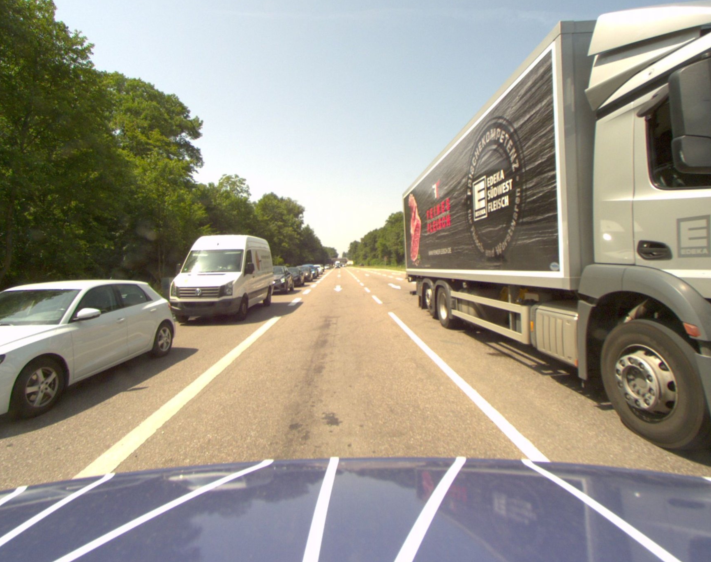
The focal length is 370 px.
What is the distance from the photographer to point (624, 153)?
325 centimetres

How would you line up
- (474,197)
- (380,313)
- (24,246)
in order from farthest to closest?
(24,246), (380,313), (474,197)

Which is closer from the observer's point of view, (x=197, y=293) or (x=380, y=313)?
(x=197, y=293)

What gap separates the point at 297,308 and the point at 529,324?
33.9 feet

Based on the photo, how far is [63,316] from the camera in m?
4.96

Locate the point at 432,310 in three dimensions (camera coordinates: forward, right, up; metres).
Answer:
(9.39, 1.88, -0.71)

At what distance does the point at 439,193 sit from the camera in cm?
816

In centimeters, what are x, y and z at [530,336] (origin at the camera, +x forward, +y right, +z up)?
(466, 211, -66)

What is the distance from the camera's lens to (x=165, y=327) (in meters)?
6.48

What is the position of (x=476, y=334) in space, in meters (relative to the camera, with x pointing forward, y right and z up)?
(7.12, 2.23, -0.98)

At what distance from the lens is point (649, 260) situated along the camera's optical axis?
2970 mm

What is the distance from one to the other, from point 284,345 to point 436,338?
3.26 metres

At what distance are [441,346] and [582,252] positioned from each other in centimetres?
388

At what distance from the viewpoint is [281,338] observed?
8.58m

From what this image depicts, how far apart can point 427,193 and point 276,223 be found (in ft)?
202

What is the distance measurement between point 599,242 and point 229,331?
27.4ft

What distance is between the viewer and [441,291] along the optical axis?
8.48 metres

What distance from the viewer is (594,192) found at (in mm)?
3727

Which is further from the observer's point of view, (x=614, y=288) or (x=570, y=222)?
(x=570, y=222)

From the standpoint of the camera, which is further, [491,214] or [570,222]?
[491,214]

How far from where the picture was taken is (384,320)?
10.8m

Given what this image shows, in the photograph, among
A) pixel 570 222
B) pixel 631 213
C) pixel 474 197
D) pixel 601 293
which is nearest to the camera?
pixel 631 213

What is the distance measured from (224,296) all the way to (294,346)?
3.19 metres
